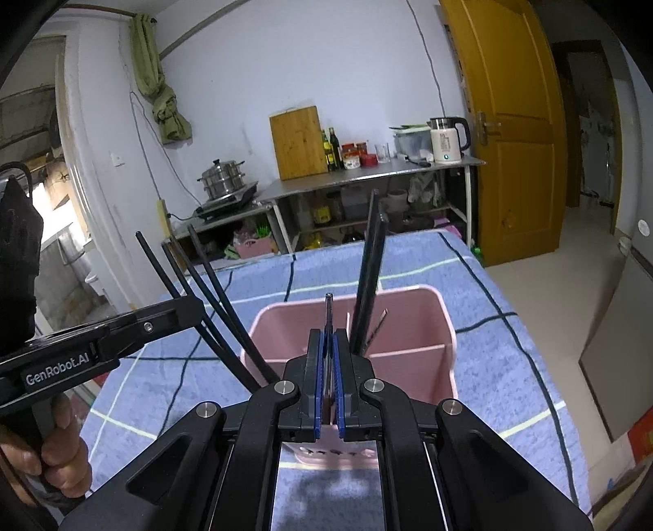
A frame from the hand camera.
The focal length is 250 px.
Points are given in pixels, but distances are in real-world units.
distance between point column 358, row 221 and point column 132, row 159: 1.44 meters.
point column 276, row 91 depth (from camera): 1.24 meters.
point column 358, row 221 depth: 1.50 meters.
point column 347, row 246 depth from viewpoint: 0.56 meters.
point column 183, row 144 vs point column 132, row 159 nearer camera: Point column 132, row 159.
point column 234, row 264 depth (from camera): 1.34 meters.
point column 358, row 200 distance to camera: 1.46 meters.
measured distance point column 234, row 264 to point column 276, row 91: 1.11 meters.
